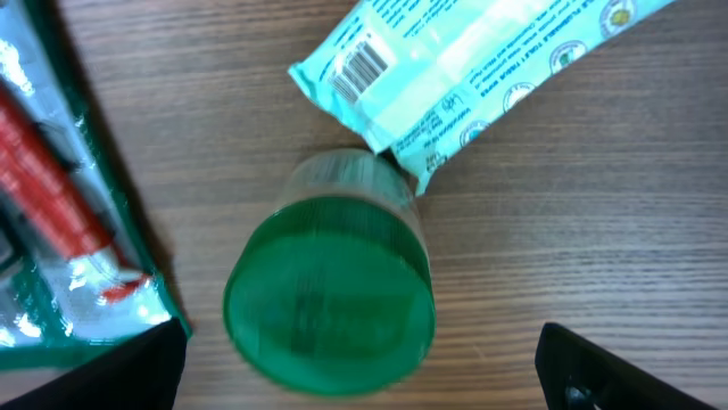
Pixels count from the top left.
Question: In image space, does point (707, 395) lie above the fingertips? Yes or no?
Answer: No.

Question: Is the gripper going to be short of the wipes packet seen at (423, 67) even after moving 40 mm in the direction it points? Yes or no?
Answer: Yes.

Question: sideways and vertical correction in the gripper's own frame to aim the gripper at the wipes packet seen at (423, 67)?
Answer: Right by 2.2 cm, up by 6.1 cm.

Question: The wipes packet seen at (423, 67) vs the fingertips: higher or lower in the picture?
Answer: Higher.

